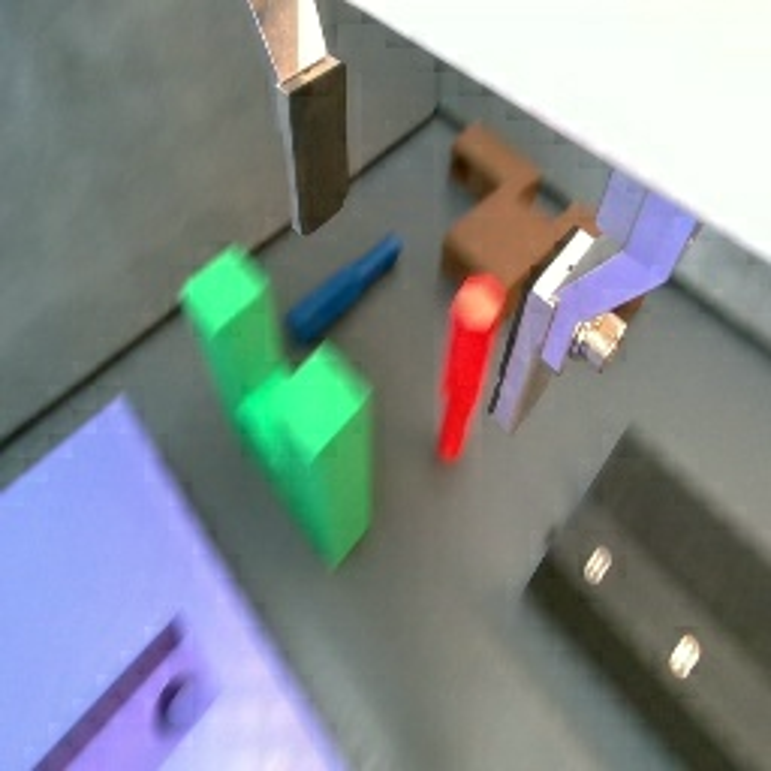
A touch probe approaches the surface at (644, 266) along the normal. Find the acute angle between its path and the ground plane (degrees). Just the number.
3
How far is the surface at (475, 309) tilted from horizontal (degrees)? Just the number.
1
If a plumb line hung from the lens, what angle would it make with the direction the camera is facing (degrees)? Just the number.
36
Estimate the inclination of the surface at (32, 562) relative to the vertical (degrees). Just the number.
89
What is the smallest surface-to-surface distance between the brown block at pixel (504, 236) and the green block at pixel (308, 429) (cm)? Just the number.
14.9
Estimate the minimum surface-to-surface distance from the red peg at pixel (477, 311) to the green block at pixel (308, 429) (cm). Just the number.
4.9
